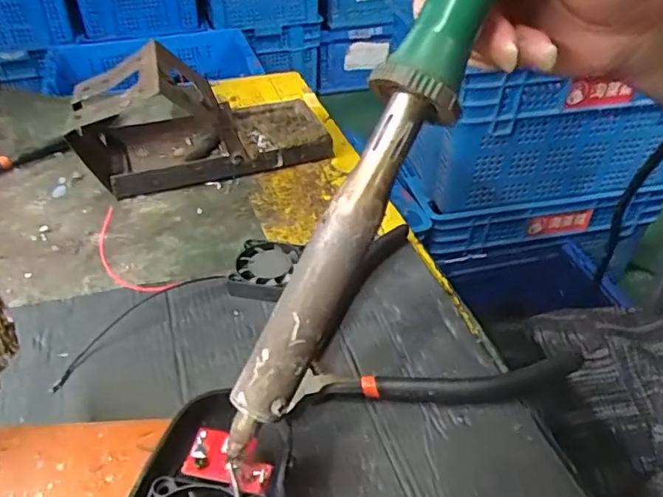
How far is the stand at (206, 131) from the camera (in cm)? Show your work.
Opposite edges: (71, 147), (303, 104)
Real span ≈ 17.1 cm
Apparent span = √((303 - 71)² + (147 - 104)²) = 236 px
Focal length ≈ 560 px
Distance = focal length × real span / apparent span = 560 × 17.1 / 236 = 40.6 cm
